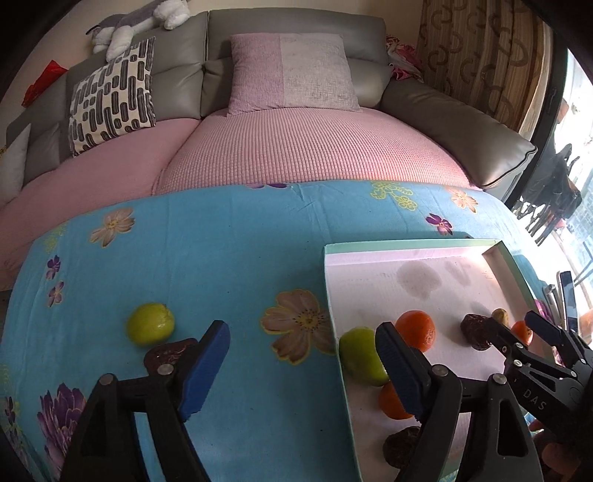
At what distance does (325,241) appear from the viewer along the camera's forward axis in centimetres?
25.8

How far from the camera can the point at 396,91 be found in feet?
2.157

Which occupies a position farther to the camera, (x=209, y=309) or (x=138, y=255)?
(x=138, y=255)

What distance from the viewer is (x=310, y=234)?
0.263 m

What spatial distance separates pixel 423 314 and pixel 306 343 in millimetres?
104

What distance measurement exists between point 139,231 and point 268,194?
7.39 inches

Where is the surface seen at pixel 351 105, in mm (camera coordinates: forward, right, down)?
(569, 156, -480)

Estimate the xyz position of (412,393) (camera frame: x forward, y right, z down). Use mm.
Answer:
(64, 40, 47)

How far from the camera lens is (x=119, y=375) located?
0.144 meters

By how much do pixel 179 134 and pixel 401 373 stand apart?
0.764m

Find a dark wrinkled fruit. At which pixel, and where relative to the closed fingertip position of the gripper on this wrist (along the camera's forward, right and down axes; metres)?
(167, 357), offset (0.016, -0.105, 0.041)

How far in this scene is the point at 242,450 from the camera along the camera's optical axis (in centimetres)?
12.5

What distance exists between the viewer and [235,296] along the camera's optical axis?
0.210 meters

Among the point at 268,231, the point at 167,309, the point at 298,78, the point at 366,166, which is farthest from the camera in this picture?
the point at 298,78

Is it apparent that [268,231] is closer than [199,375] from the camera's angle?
No

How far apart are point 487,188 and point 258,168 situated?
1.890ft

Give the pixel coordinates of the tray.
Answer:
(504,260)

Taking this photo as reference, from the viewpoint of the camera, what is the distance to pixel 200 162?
14.57 inches

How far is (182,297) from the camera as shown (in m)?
0.203
